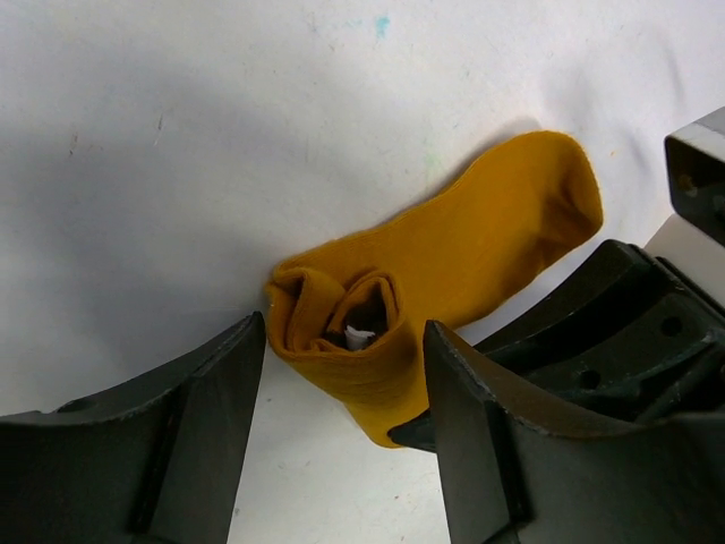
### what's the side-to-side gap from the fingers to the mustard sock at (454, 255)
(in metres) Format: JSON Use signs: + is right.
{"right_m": 0.05}

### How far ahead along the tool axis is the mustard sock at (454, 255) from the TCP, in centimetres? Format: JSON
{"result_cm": 6}

